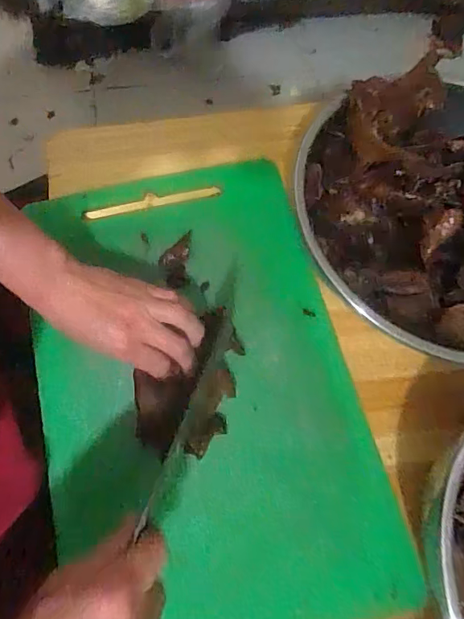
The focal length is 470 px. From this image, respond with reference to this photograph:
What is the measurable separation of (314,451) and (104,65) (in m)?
1.188

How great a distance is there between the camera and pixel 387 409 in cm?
57.1

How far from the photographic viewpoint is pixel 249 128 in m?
0.607

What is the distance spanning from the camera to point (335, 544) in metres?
0.508

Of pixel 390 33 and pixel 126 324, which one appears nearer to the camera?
pixel 126 324

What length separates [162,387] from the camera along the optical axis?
19.90 inches

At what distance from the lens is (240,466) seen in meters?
0.503

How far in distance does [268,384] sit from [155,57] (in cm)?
110.5

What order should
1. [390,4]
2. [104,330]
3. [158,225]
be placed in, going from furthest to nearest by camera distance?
[390,4]
[158,225]
[104,330]

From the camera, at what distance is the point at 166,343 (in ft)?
1.472

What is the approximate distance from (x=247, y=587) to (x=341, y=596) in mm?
82

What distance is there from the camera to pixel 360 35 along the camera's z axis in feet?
4.230

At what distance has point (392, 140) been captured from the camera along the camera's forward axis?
1.677 feet

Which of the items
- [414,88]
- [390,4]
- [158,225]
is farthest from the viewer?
[390,4]

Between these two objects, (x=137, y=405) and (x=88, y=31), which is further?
(x=88, y=31)

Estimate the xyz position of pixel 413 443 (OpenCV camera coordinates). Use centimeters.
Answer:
(17.4, 12.1, 56.6)

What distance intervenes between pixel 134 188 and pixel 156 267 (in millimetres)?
109

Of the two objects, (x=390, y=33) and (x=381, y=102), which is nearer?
(x=381, y=102)

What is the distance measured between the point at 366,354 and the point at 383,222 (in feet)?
0.482

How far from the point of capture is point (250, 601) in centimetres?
48.3

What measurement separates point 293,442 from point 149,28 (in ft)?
3.814

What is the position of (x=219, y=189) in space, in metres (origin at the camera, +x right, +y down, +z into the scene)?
(-0.019, -0.153, 0.564)

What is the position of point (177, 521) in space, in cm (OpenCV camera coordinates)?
(-5.8, 17.8, 47.1)
